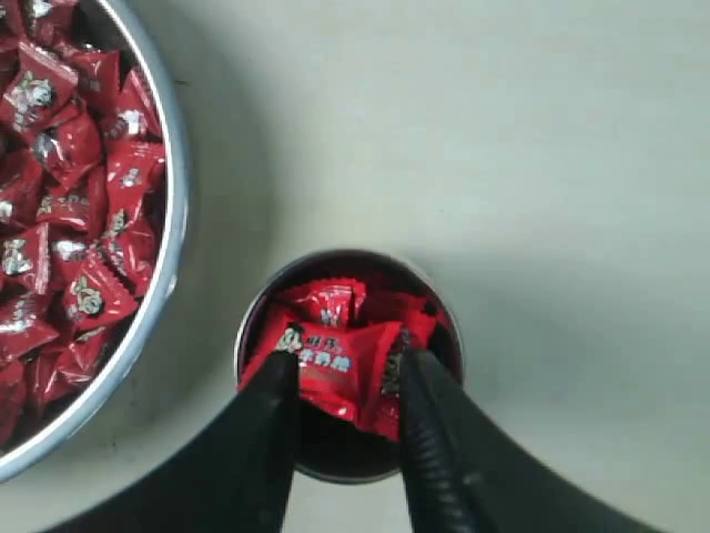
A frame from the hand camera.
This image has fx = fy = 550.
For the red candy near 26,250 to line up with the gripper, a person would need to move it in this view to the right.
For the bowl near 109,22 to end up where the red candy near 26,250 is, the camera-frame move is 37mm to the left, 88mm down and 8mm forward.
